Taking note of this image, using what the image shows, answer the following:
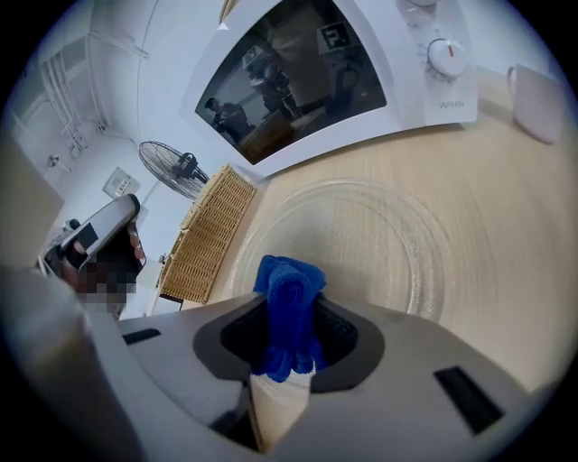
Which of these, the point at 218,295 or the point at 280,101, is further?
the point at 218,295

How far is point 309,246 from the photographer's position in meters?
0.15

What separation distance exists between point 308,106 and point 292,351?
0.879 ft

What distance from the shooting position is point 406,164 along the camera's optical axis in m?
0.12

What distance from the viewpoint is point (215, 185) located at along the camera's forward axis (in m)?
0.27

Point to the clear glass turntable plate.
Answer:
[360, 244]

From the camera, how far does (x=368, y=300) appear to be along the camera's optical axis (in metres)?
0.09

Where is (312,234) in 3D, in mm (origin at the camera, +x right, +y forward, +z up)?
(27, 161, -8)

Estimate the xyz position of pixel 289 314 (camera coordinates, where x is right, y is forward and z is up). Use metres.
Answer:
(-0.001, 0.087, -0.061)

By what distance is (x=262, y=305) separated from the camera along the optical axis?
8.4cm

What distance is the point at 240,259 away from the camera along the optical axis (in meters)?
0.22

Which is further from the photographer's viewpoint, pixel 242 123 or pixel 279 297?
pixel 242 123

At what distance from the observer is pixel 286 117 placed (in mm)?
173

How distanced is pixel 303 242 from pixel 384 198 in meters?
0.10

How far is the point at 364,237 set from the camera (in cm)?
12.1

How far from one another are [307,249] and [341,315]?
0.09 m

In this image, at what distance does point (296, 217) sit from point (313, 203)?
3.0cm

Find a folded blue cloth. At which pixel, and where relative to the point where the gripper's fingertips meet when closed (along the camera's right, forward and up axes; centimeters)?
(290, 306), offset (0.7, -1.8, -0.2)

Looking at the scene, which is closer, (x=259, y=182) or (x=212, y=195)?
(x=212, y=195)
